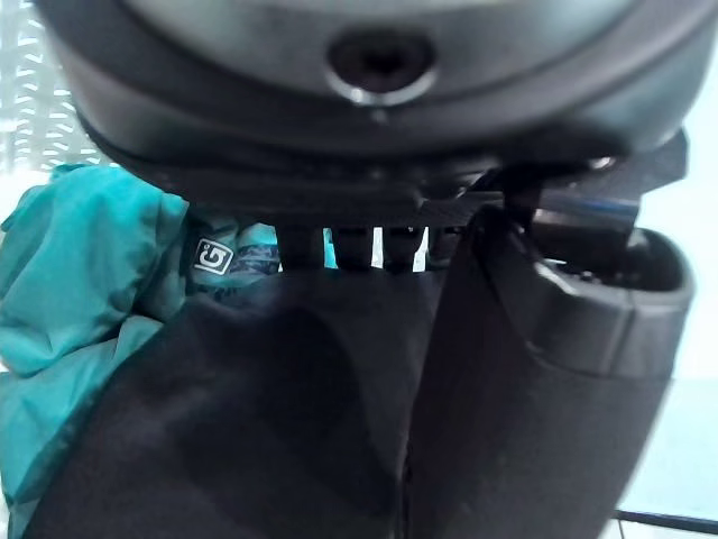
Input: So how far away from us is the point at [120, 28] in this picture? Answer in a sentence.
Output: The image puts the point at [120, 28] at a depth of 37 millimetres.
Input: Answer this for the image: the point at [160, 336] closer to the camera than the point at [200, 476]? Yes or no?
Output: No.
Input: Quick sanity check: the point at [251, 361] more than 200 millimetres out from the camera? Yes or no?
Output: No.
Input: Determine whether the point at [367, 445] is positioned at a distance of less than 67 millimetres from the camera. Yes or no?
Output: No.
